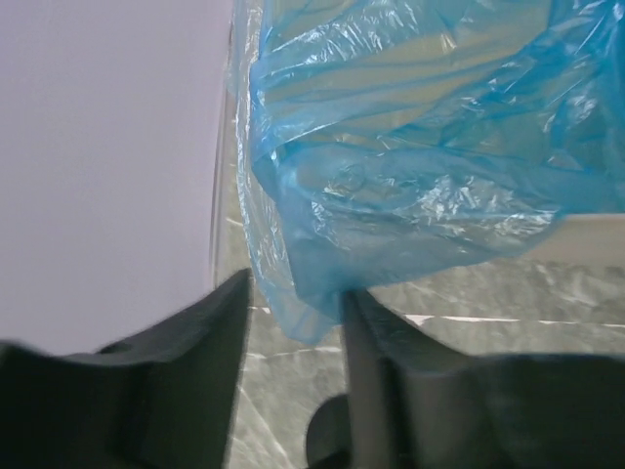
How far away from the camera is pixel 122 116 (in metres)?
0.484

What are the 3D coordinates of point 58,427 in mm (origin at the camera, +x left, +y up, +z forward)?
(27, -20, 40)

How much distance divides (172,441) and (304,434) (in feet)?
1.303

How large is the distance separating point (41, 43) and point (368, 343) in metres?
0.509

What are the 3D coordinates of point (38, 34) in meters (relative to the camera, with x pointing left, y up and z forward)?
(0.296, 0.220, 0.411)

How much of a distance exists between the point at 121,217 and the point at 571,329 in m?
0.485

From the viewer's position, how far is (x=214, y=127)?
0.605 metres

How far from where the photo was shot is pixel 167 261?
528mm

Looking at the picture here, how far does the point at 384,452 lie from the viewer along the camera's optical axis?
69 mm

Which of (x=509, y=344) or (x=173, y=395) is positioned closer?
(x=173, y=395)

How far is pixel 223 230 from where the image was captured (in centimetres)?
55.7

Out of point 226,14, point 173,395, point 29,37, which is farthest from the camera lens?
point 226,14

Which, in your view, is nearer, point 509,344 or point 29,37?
point 509,344

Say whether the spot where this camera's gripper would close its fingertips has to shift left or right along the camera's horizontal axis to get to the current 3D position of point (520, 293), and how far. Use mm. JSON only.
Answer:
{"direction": "right", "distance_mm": 177}

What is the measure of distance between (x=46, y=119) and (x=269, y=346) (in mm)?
359

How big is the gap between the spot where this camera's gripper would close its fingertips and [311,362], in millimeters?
305

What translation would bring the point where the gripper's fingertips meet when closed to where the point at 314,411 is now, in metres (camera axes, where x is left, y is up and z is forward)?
(-0.010, -0.173, 0.266)

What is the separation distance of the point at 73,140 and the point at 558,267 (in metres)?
0.505

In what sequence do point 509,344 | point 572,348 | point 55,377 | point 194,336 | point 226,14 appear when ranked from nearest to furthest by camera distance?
point 55,377, point 194,336, point 572,348, point 509,344, point 226,14

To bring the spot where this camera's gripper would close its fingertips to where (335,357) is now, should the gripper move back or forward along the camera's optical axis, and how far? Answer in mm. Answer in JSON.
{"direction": "forward", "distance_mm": 260}

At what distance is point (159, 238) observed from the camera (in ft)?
1.707

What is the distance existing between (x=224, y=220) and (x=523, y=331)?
1.326 ft

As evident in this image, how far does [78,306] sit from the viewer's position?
0.430 meters

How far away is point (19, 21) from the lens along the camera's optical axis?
0.398 meters

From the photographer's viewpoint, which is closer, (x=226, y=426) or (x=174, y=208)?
(x=226, y=426)

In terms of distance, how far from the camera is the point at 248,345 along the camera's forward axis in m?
0.493

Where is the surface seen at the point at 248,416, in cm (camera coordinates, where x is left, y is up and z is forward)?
(7.8, -22.5, 47.6)
